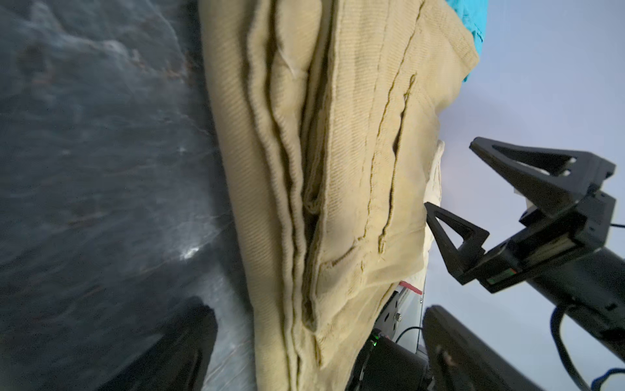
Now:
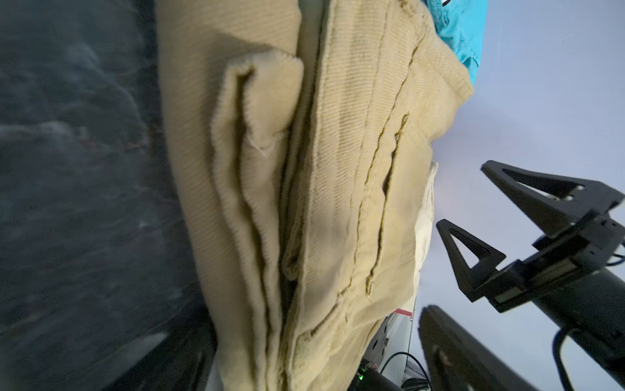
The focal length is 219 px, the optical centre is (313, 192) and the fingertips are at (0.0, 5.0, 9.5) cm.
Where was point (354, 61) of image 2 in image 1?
[367, 2]
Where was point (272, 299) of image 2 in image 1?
[298, 219]
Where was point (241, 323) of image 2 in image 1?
[271, 240]
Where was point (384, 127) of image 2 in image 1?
[394, 81]
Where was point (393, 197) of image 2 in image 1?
[402, 159]
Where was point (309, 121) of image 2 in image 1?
[327, 61]
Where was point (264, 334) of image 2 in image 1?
[291, 252]
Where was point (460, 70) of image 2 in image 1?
[466, 35]
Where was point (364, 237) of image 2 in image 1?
[376, 191]
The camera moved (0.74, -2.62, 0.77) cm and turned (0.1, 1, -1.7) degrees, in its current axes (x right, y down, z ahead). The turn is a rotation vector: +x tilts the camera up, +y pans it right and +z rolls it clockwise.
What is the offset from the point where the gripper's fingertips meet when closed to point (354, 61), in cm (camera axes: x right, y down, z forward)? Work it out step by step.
Match in image 1: (367, 2)
Lens distortion: small, but non-square pixels can throw off triangulation
Depth by eye ≈ 8.3 cm
Right of the camera ≈ 1.6 cm
Down from the camera ≈ -4.7 cm
From the fingertips = (right, down, depth) - fingertips = (1.6, -4.7, 8.3) - (0.0, 5.0, 9.5) = (1.6, -9.7, -1.2) cm
Between the fingers? no
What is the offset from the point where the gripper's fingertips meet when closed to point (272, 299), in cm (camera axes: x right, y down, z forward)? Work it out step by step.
Match in image 1: (298, 219)
Lens distortion: small
Without the rotation = (298, 219) rotated by (-0.1, -1, 1.7) degrees = (293, 219)
Shift in y = 219 - 299 = -80 px
Pixels from centre = 219 - 192 = 27 px
Depth = (focal length · move down - pixels from centre · move ahead) / shift = (219 · (-2.62) - 27 · 0.77) / (-80) = (-573.78 - 20.79) / (-80) = -594.57 / (-80) = 7.4 cm
Right of the camera ≈ -1.4 cm
Down from the camera ≈ 3.4 cm
From the fingertips = (right, down, depth) - fingertips = (-1.4, 3.4, 7.4) - (0.0, 5.0, 9.5) = (-1.4, -1.6, -2.1) cm
Between the fingers? no
